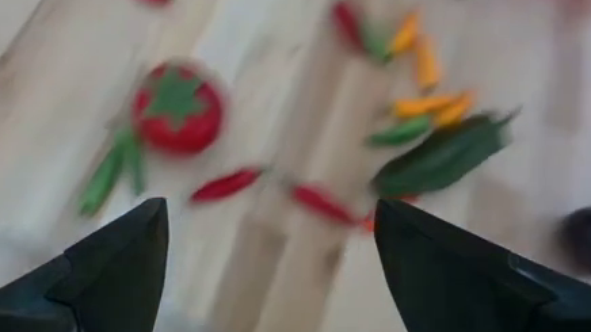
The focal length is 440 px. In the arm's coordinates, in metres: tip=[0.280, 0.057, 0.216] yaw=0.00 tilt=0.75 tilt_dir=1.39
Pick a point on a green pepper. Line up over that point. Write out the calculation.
Green pepper: pixel (106, 175)
Where the gripper would land: (196, 287)
Gap right in the image: about -0.068 m
Gap up in the image: about 0.076 m
Image right, in the arm's axes = (cos(yaw), sin(yaw)) = (cos(0.00), sin(0.00)) = (1.000, 0.000)
Image up, in the arm's axes = (-sin(yaw), cos(yaw)) = (0.000, 1.000)
Move = gap right * image right + gap up * image up = -0.068 * (1.000, 0.000) + 0.076 * (0.000, 1.000) = (-0.068, 0.076) m
Target = tip + move = (0.280, 0.057) + (-0.068, 0.076) = (0.212, 0.133) m
Length of the move = sqrt((-0.068)^2 + 0.076^2) = 0.102 m
Already lined up (within 0.02 m)? 0.102 >= 0.02, so no
